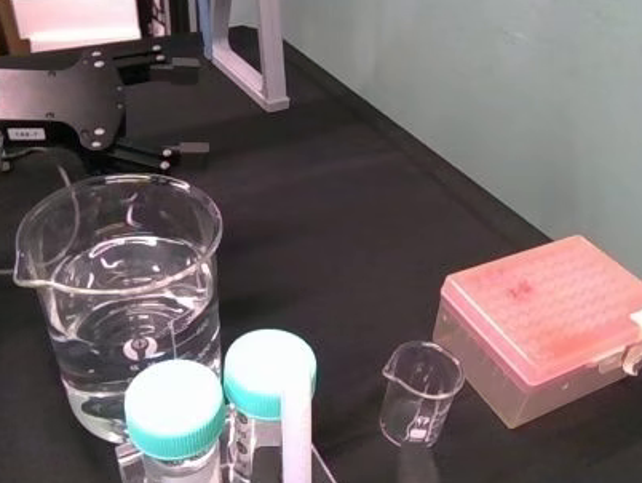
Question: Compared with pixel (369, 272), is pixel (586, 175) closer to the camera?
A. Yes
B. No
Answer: B

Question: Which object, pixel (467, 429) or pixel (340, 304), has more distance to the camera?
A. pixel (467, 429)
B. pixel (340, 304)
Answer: B

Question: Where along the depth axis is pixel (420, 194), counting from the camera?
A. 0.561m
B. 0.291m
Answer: A

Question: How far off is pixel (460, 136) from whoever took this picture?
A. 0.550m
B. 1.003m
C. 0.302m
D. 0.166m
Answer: B

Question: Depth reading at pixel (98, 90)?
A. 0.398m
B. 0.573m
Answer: A

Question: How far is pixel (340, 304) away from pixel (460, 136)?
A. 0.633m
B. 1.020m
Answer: A

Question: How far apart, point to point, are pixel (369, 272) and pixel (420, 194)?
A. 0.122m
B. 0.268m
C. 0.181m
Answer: A

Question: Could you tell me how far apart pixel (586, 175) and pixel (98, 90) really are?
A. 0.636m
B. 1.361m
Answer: A

